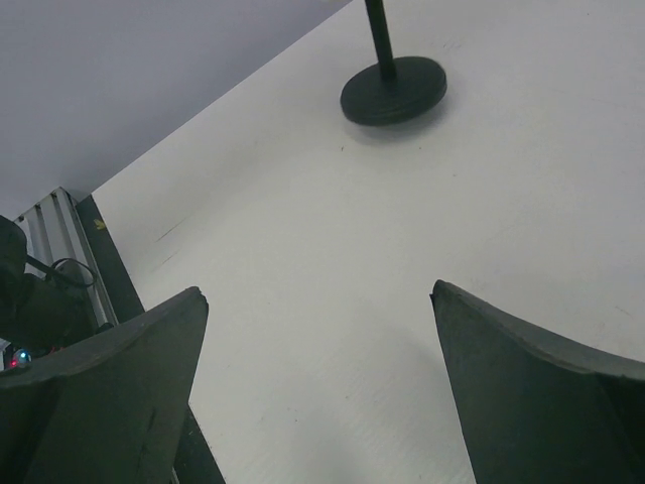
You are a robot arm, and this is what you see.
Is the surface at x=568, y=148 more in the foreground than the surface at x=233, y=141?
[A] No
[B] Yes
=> B
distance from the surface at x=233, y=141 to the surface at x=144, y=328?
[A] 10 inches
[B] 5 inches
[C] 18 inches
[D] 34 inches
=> C
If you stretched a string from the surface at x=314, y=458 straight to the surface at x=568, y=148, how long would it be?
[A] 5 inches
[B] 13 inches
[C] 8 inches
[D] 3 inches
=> B
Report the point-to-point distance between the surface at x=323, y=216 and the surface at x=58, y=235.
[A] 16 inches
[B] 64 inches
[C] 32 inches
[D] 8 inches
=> A
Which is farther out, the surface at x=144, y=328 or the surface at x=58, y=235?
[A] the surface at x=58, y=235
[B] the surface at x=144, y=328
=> A
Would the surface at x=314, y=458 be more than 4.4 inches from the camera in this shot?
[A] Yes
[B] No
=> A
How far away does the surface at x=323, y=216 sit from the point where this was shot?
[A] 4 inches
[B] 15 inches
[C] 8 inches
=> B
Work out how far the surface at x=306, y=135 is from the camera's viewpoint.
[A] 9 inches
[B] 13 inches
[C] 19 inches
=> C
